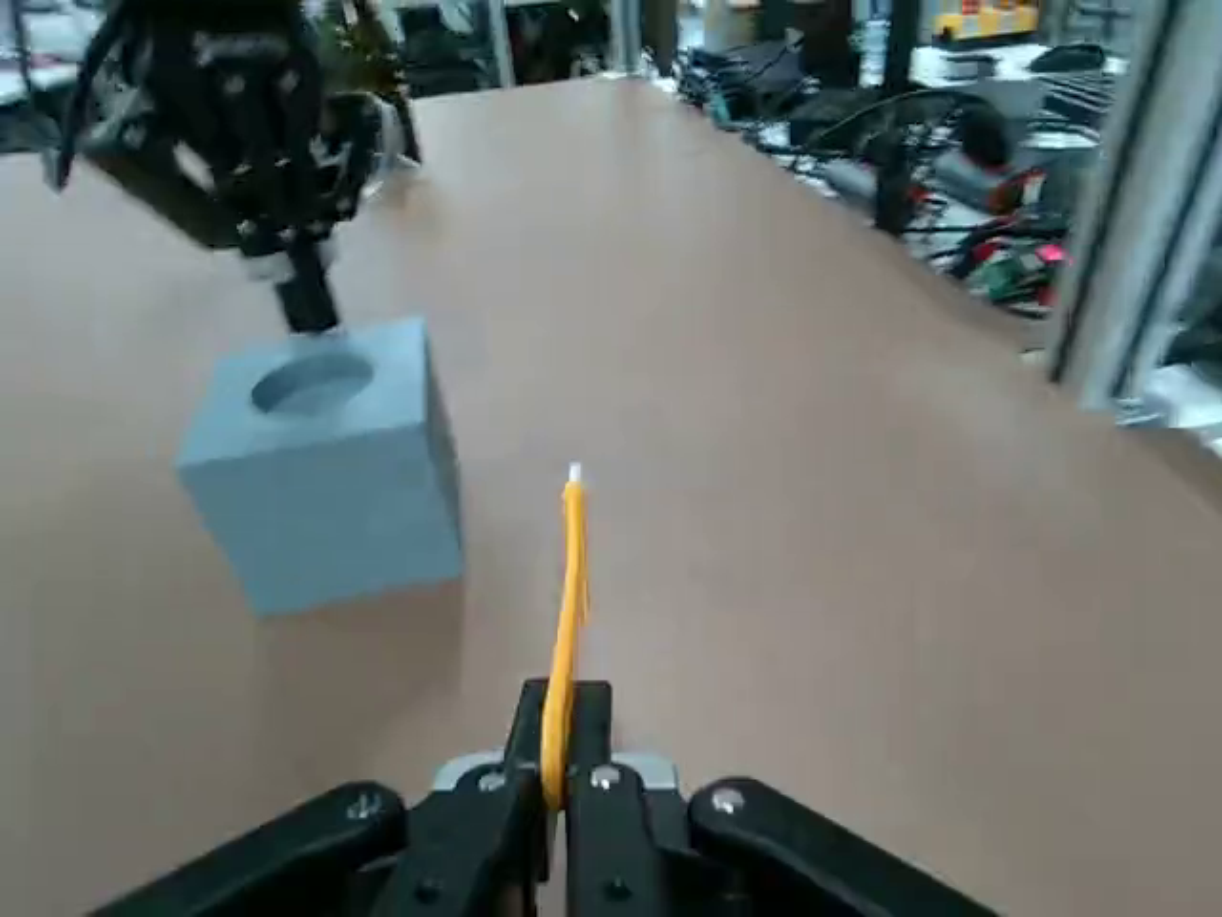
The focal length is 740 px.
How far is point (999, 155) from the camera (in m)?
0.646
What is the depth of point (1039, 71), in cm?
102.8
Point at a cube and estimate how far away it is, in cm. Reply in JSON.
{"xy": [316, 459], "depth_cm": 26.7}
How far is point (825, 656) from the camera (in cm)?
27.0
